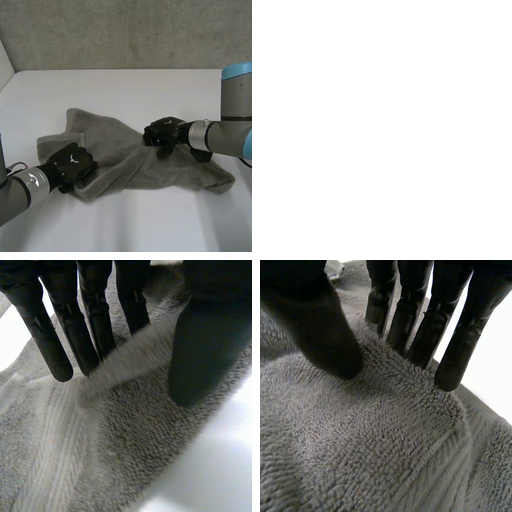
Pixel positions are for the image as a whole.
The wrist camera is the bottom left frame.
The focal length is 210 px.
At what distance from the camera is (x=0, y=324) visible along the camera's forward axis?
0.59 meters

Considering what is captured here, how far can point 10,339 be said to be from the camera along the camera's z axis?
0.45 meters

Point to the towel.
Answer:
(133, 438)

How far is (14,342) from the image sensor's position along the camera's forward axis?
41.8 cm

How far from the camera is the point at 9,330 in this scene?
494 mm
